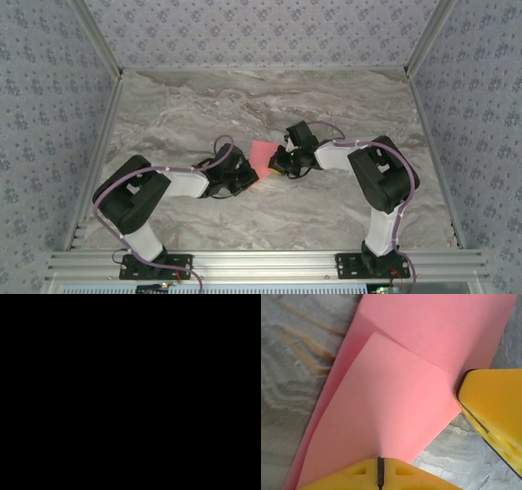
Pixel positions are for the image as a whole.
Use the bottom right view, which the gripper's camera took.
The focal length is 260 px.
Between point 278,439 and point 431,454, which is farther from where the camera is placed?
point 431,454

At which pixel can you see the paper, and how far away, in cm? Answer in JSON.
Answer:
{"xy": [438, 298], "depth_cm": 9.2}

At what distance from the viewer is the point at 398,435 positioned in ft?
0.325

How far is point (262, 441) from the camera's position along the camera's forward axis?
61mm

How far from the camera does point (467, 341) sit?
115mm

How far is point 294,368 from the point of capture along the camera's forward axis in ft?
0.200

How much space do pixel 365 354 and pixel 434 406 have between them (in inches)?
1.86

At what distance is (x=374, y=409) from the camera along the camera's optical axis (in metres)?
0.086

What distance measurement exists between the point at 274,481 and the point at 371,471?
1.10 inches

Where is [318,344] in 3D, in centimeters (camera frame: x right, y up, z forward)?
(-1.8, 1.2, 6.4)

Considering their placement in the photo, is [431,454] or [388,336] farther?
[431,454]

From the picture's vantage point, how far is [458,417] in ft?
0.433

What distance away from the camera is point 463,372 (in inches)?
4.75

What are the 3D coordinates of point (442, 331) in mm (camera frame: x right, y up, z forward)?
(20, 23, 99)

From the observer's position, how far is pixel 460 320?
0.106 metres

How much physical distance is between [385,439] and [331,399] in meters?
0.031

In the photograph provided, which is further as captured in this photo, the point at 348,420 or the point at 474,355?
the point at 474,355

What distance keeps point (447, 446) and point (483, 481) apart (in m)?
0.079
